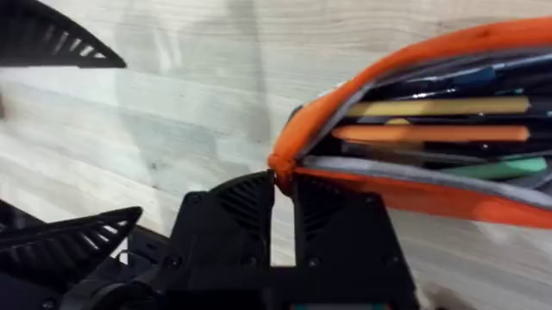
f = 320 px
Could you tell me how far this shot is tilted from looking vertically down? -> approximately 29°
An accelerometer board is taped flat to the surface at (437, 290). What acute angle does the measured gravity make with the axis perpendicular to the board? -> approximately 0°
